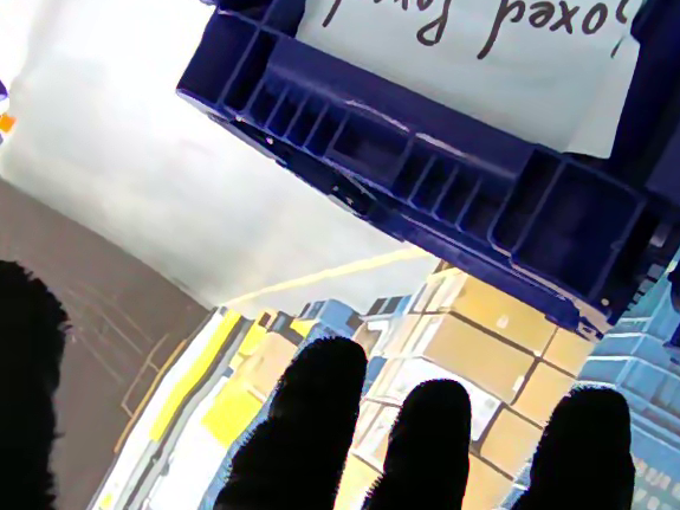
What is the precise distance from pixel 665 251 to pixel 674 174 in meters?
0.025

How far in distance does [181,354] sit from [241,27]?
0.486m

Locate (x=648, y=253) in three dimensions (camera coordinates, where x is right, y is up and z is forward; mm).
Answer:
(101, 0, 204)

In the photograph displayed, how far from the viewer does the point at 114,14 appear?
2.872 feet

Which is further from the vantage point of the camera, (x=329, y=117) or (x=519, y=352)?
(x=519, y=352)

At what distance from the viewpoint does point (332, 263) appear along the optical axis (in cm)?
62.7

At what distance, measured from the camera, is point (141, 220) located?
79.1 centimetres

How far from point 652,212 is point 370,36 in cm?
12.9

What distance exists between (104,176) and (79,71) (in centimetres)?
16.1

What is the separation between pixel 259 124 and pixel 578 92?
12.3 cm

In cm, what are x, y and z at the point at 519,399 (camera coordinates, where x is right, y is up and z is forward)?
(13.6, -10.9, 47.9)

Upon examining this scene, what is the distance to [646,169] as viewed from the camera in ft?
0.666

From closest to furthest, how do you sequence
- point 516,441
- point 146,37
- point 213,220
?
point 516,441 < point 213,220 < point 146,37

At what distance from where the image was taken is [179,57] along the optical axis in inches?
31.78

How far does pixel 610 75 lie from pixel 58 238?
0.774 metres

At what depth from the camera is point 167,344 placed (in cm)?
71.0

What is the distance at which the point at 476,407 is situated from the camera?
0.493m

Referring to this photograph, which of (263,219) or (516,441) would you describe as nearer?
(516,441)

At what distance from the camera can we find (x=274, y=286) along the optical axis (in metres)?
0.657

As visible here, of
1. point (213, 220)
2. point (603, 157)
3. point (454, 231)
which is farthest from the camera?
point (213, 220)

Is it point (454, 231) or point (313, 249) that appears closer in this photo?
point (454, 231)

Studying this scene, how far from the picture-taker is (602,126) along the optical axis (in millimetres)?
201

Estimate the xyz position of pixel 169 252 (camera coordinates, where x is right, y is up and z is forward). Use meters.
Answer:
(-0.196, 0.002, 0.761)
